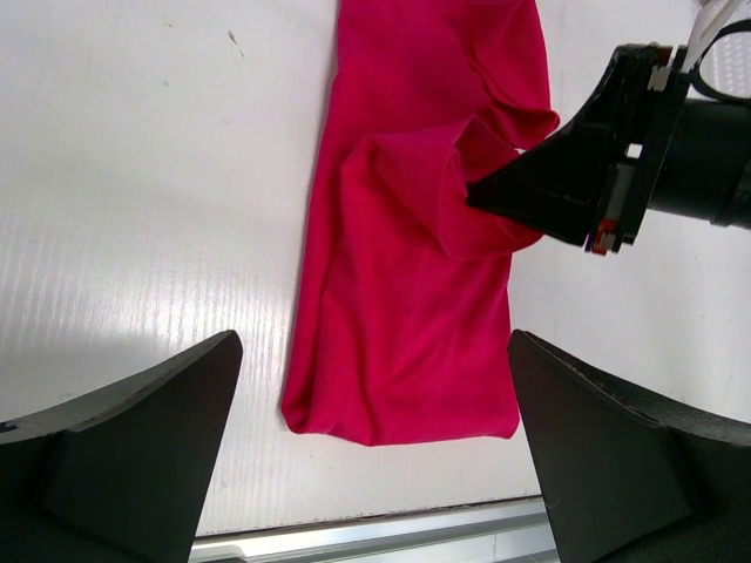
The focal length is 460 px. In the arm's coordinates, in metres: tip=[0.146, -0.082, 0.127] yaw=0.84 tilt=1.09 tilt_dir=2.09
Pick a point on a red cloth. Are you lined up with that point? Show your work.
Red cloth: pixel (400, 360)
Where the gripper would land if it went straight down: (261, 342)
Offset right in the image ~ 0.081 m
Offset up in the image ~ -0.011 m
Image right, in the arm's axes = (cos(yaw), sin(yaw)) = (cos(0.84), sin(0.84)) = (0.667, 0.745)
Image up, in the arm's axes = (-sin(yaw), cos(yaw)) = (-0.745, 0.667)
Move = offset right * image right + offset up * image up = 0.081 * (0.667, 0.745) + (-0.011) * (-0.745, 0.667) = (0.062, 0.053) m
New position = tip + move = (0.146, -0.082) + (0.062, 0.053) = (0.208, -0.029) m
Distance to move = sqrt(0.062**2 + 0.053**2) = 0.082 m
Lined up (within 0.02 m)? 0.082 >= 0.02, so no
